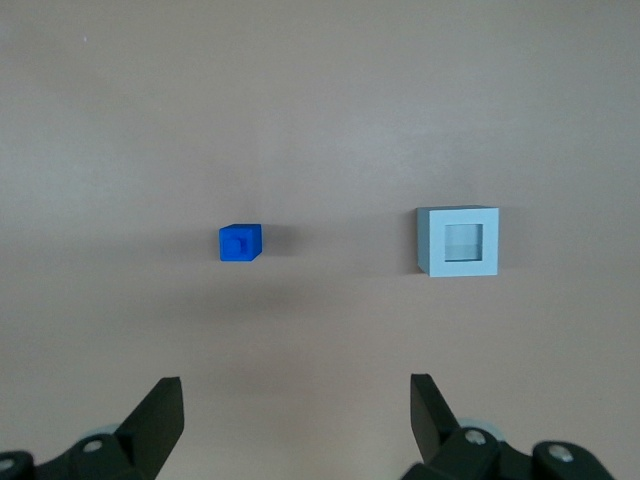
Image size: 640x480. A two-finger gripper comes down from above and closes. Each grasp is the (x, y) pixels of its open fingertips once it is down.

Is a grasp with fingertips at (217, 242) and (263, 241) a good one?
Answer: Yes

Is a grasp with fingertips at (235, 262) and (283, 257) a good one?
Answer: No

